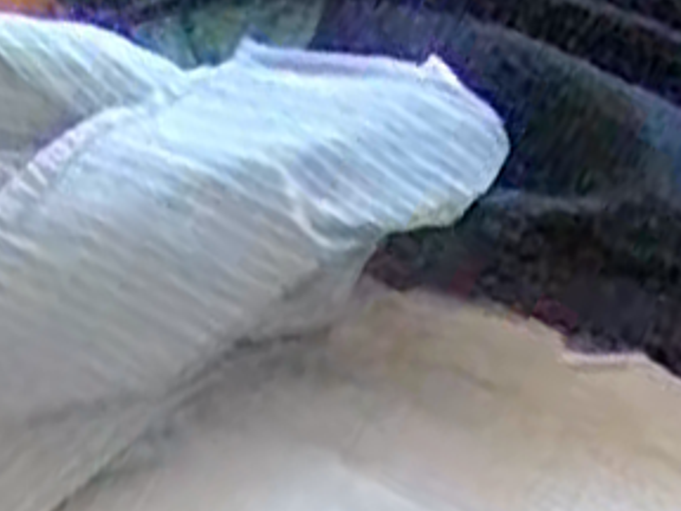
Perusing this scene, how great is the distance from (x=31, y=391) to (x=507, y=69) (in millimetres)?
214

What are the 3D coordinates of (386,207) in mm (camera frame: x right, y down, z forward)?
(16, -16, 635)

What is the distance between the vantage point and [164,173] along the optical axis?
619 millimetres

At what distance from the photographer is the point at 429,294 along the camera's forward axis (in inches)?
27.03

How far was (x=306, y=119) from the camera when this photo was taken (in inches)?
25.16

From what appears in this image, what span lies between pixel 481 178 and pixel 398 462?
10.2cm

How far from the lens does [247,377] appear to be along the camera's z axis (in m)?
0.69

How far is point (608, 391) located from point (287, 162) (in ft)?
0.45

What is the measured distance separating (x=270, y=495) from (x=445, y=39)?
0.638 feet

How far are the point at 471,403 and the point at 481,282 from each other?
0.146ft

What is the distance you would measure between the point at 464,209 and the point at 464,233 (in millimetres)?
21

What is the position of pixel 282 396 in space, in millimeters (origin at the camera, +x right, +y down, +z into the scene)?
(-20, 50, 679)

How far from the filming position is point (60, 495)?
25.22 inches

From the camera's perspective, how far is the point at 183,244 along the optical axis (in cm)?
61.1

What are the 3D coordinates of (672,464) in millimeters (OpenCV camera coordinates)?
(111, 70, 627)

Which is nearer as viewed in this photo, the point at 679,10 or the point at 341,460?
the point at 341,460

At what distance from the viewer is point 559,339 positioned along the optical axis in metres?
0.66

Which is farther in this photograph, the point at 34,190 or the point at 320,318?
the point at 320,318

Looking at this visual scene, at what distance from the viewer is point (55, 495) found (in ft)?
2.10

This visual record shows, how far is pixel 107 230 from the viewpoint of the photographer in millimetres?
607
